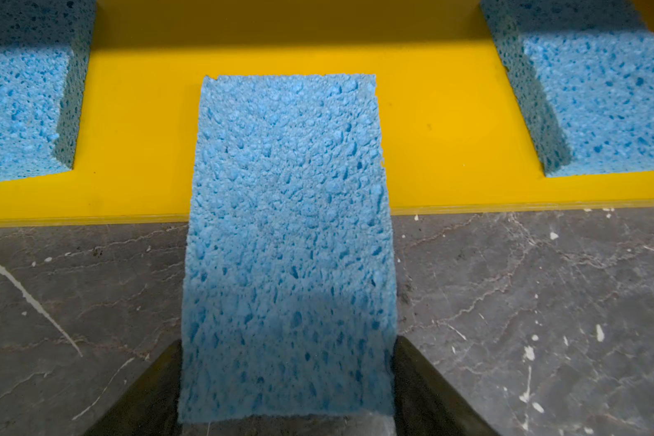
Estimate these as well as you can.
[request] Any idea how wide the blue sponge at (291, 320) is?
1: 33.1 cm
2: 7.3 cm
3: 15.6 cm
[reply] 2
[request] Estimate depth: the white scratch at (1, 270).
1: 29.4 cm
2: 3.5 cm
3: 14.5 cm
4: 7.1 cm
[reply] 3
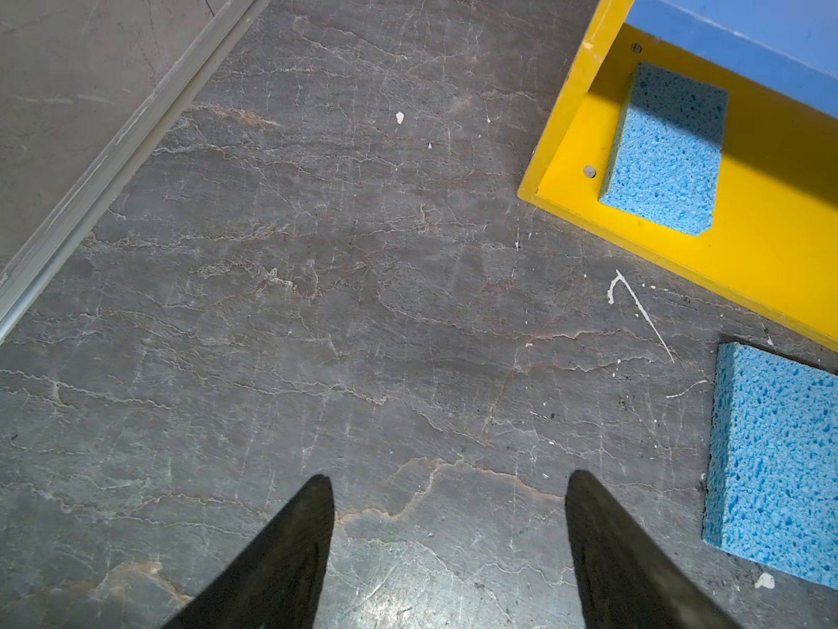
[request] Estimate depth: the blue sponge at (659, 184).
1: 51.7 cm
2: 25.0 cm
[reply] 2
